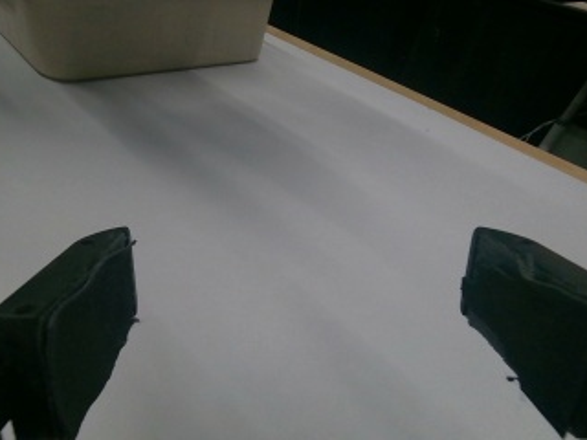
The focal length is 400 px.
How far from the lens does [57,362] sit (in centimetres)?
6.0

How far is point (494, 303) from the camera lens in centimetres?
8.5

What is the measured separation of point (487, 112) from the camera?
72.21 inches

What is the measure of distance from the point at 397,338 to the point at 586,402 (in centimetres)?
13.3

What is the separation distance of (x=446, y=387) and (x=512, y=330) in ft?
0.383

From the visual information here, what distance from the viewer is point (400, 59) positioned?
1.520 metres

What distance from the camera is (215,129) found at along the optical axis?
31.9 centimetres

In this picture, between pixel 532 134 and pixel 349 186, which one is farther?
pixel 532 134

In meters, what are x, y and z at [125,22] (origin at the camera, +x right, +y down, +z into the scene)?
(-0.143, -0.168, 0.327)

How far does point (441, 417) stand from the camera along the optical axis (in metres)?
0.170

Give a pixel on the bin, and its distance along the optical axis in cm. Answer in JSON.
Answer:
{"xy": [125, 35], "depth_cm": 33.5}

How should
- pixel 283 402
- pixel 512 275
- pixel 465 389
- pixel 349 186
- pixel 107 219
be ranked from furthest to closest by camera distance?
pixel 349 186 > pixel 107 219 > pixel 465 389 > pixel 283 402 > pixel 512 275

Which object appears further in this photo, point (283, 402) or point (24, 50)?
point (24, 50)

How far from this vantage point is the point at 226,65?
44.0cm

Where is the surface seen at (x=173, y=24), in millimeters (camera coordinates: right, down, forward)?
(-112, -181, 361)

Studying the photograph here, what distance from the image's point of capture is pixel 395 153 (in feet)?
1.167

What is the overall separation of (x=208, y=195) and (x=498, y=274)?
0.637 ft

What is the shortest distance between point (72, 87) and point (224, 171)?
0.166 metres
